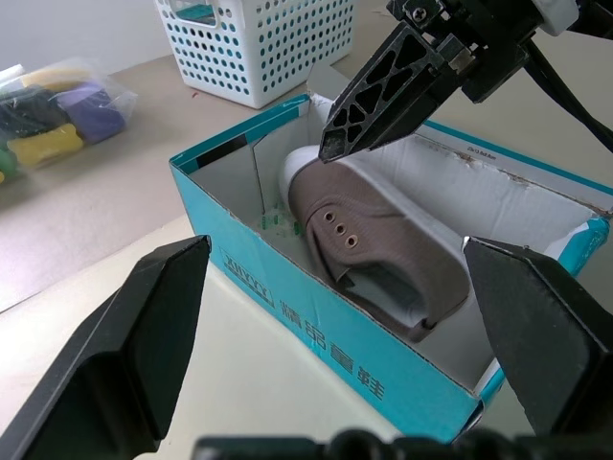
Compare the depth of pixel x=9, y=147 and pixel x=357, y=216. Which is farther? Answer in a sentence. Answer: Of pixel x=9, y=147 and pixel x=357, y=216, the more distant from the viewpoint is pixel x=9, y=147.
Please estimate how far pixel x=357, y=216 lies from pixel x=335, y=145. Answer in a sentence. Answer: The 3D distance between pixel x=357, y=216 and pixel x=335, y=145 comes to 2.1 inches.
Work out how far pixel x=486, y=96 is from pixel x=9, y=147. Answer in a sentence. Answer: The 3D distance between pixel x=486, y=96 and pixel x=9, y=147 comes to 16.3 inches.
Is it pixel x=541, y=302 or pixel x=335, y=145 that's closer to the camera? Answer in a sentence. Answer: In the comparison between pixel x=541, y=302 and pixel x=335, y=145, the closer to the camera is pixel x=541, y=302.
